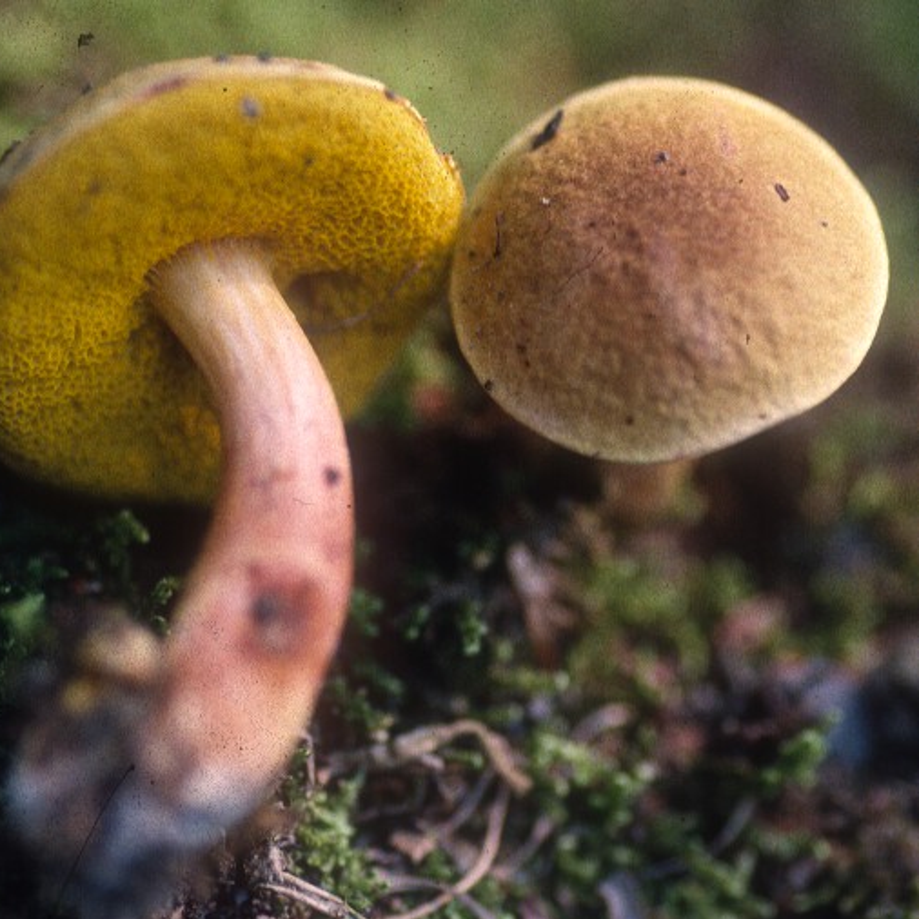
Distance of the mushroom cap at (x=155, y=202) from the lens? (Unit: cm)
Its depth is about 12.0cm.
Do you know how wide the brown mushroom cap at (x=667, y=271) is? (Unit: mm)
Something like 41mm.
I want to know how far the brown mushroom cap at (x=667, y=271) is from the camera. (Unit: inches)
The camera is 5.2in from the brown mushroom cap at (x=667, y=271).
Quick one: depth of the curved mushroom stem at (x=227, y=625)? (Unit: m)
It's 0.118m away.
